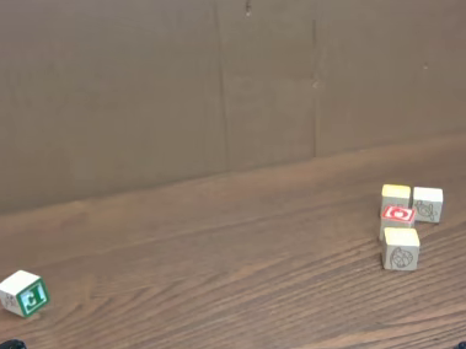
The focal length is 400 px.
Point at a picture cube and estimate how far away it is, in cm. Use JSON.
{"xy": [23, 294], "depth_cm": 36.1}
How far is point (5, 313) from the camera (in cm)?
37.8
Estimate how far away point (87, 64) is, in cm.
52.4
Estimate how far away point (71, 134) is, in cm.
56.0
